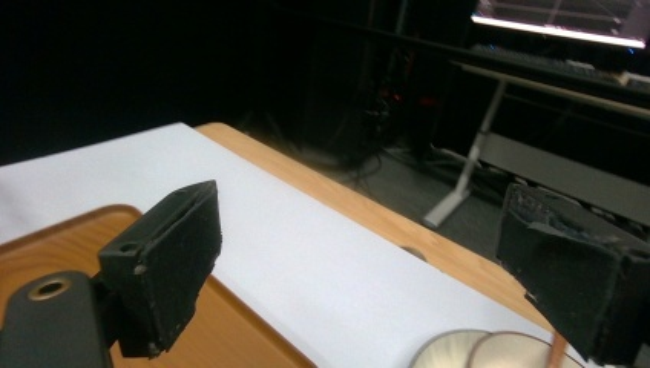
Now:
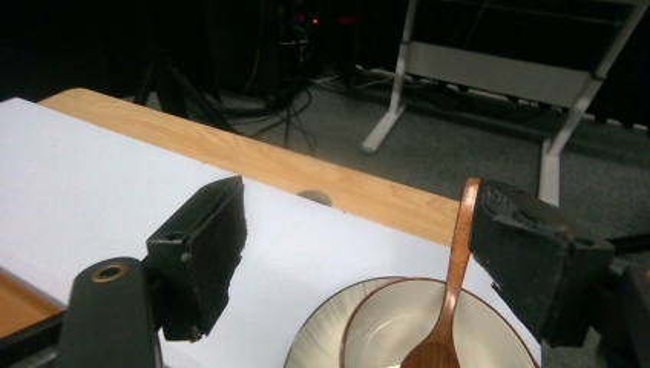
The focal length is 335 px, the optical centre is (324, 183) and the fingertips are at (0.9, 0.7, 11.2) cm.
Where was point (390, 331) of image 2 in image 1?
out of view
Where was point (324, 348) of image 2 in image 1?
out of view
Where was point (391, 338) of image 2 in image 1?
out of view
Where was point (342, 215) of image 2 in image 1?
[440, 274]
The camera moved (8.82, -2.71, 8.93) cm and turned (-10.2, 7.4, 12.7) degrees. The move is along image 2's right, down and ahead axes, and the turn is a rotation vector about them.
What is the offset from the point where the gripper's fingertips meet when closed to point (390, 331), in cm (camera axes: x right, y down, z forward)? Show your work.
Same point in image 1: out of view, so can't triangulate
Depth by eye ≈ 22.4 cm
Right of the camera = (x - centre x) * depth / focal length = (390 - 324) * 22.4 / 335 = 4.4 cm
Down from the camera = (y - centre y) * depth / focal length = (331 - 183) * 22.4 / 335 = 9.9 cm
From the fingertips = (right, down, depth) - fingertips = (4.4, 9.9, 22.4) - (0.9, 0.7, 11.2) = (3.5, 9.2, 11.2) cm
Between the fingers? no
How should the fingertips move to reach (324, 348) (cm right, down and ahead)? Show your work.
Same point in image 1: out of view, so can't triangulate
Depth by eye ≈ 24.6 cm
Right of the camera = (x - centre x) * depth / focal length = (324 - 324) * 24.6 / 335 = 0.0 cm
Down from the camera = (y - centre y) * depth / focal length = (348 - 183) * 24.6 / 335 = 12.1 cm
From the fingertips = (right, down, depth) - fingertips = (0.0, 12.1, 24.6) - (0.9, 0.7, 11.2) = (-0.9, 11.4, 13.4) cm
Between the fingers? no
